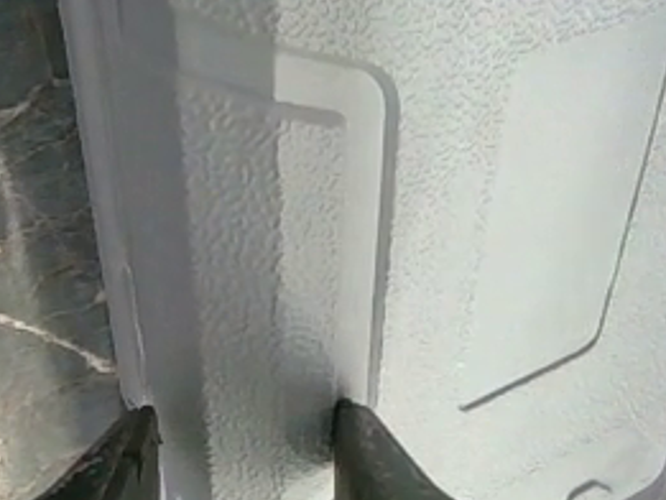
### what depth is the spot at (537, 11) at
5 inches.

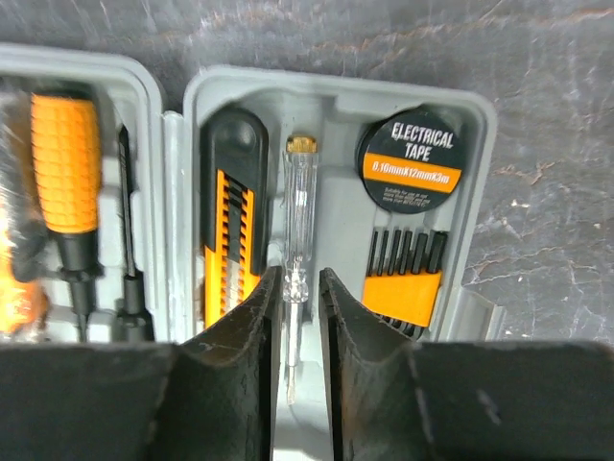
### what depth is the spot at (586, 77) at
6 inches.

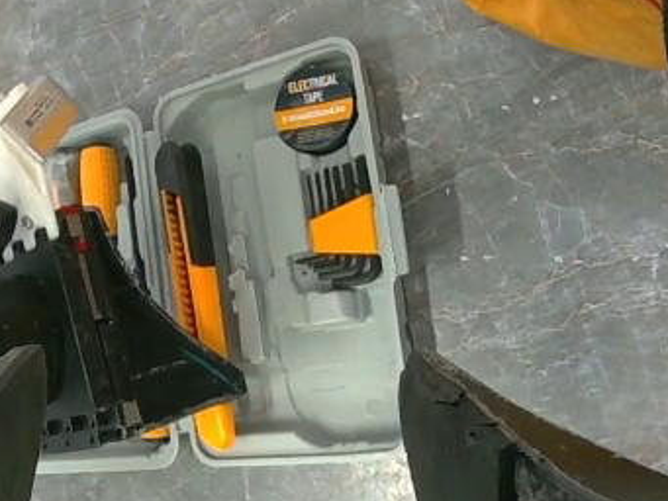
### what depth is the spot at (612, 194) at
14 inches.

